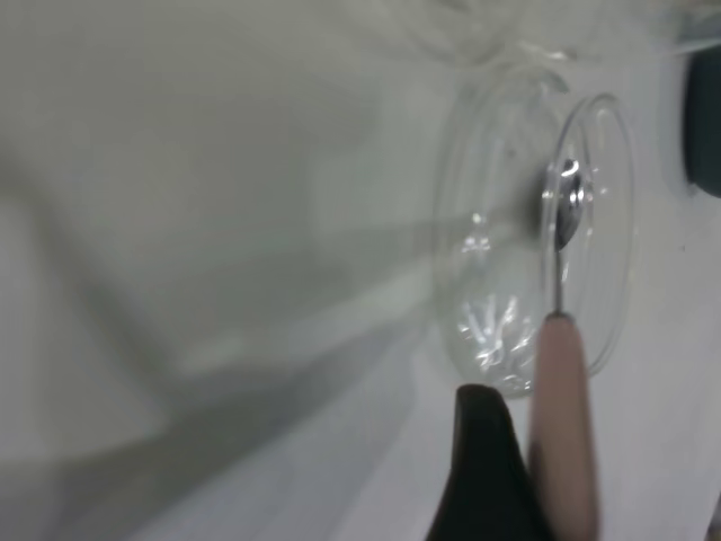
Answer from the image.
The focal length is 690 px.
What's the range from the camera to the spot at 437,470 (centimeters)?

Maybe 18.5 cm.

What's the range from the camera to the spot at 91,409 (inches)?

Close to 3.9 in.

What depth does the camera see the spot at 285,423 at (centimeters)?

13.3 cm, roughly.

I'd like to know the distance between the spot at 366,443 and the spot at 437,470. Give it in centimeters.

3.7 cm

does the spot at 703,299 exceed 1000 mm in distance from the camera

no

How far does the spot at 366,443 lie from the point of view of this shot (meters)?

About 0.156 m from the camera.

